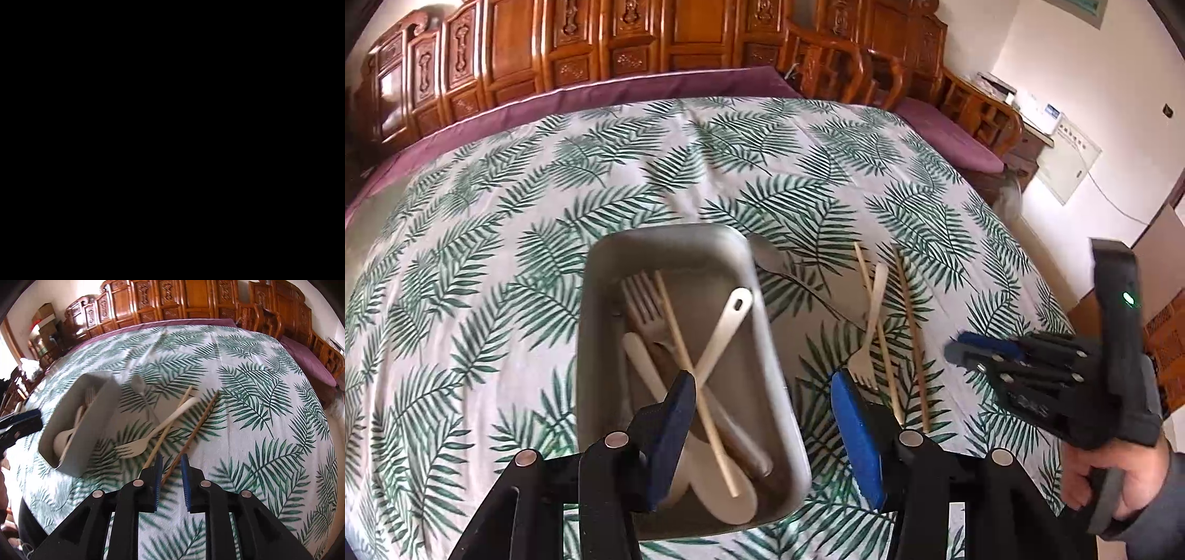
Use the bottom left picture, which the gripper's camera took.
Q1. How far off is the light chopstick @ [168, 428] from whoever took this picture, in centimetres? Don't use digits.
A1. Nineteen centimetres

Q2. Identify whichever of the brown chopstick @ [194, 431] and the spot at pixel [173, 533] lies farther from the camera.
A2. The brown chopstick @ [194, 431]

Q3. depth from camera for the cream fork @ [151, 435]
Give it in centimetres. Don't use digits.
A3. Nineteen centimetres

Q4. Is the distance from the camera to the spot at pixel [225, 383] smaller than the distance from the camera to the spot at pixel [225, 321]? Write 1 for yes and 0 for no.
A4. 1

